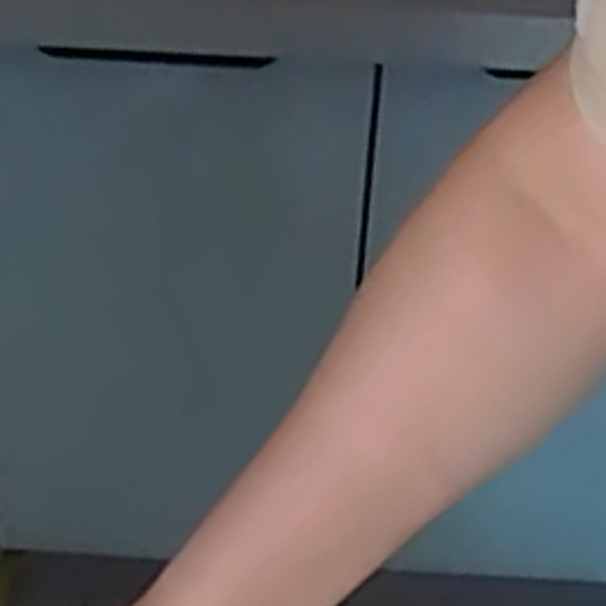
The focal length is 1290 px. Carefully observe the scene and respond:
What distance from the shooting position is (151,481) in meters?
1.501

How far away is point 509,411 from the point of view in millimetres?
419

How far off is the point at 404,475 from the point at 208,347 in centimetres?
110.8

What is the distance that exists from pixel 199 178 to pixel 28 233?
0.215 meters

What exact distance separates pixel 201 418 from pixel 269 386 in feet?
0.336

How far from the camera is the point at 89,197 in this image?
4.353 feet

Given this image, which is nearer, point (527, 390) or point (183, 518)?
point (527, 390)

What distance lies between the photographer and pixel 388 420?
0.414 m

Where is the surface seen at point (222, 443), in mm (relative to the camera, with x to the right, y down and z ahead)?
(-98, 169, 1559)

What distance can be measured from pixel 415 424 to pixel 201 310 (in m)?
1.087

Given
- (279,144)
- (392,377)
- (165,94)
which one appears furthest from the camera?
(279,144)

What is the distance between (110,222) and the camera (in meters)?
1.359

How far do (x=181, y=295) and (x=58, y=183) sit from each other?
0.764 ft

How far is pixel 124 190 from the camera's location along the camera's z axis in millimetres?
1353

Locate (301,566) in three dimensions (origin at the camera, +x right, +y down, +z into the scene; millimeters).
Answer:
(0, 85, 421)

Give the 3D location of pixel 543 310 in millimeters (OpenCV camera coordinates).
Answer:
(76, 2, 409)

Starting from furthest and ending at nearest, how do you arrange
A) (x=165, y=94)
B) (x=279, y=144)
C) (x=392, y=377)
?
1. (x=279, y=144)
2. (x=165, y=94)
3. (x=392, y=377)

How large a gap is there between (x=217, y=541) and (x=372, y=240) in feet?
2.310

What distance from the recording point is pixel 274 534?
41.8 centimetres

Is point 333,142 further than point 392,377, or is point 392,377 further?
point 333,142

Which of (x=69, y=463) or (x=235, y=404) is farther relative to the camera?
(x=235, y=404)

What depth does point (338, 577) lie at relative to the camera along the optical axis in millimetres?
431

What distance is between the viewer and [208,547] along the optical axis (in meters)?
0.424
